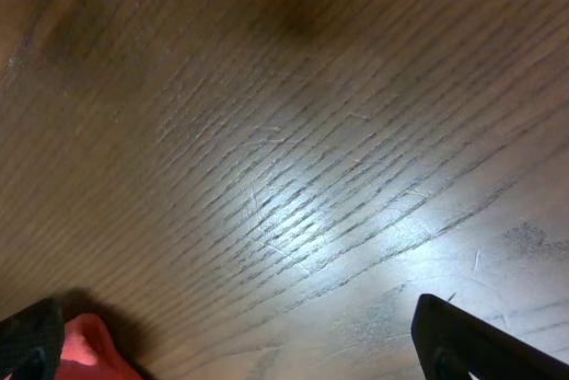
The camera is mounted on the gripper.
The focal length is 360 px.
1. What distance lies between the red cloth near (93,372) and the tips of the gripper? Use a full sentence.
The distance from the fingertips to the red cloth is 15.3 centimetres.
